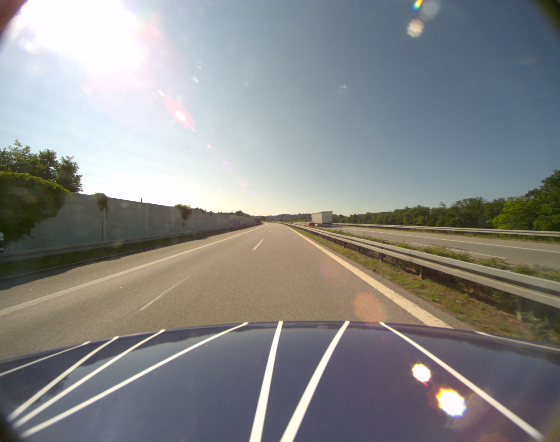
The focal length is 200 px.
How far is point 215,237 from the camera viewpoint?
21.9m

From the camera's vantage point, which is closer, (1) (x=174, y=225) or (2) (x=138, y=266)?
(2) (x=138, y=266)

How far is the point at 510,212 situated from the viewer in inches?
2832

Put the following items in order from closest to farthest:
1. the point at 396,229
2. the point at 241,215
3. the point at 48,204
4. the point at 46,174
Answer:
the point at 48,204, the point at 46,174, the point at 396,229, the point at 241,215

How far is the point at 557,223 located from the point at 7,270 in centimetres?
10417

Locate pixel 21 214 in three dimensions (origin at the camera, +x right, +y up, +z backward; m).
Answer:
(-10.38, 0.34, -7.87)

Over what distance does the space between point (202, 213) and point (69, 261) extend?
807 inches

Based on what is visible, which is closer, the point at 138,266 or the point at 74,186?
the point at 138,266

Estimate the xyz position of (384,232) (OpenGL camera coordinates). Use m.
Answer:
(14.02, -1.24, -26.63)

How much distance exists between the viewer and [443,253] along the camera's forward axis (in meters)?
10.6

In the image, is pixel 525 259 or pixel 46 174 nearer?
pixel 525 259

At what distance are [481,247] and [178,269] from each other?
665 inches

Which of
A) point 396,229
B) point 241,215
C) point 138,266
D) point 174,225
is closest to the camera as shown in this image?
point 138,266

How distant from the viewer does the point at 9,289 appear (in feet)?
18.1

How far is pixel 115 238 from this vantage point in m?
12.9

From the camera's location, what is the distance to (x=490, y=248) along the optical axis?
11658mm

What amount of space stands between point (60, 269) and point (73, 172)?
11.7 metres

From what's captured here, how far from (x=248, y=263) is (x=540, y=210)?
3881 inches

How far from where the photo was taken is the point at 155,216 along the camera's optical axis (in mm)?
17167

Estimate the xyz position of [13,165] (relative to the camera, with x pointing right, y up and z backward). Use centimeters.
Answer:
(-1797, 386, -1319)

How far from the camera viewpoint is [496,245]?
41.9ft

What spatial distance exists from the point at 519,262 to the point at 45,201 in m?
20.3

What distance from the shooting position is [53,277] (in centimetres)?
667
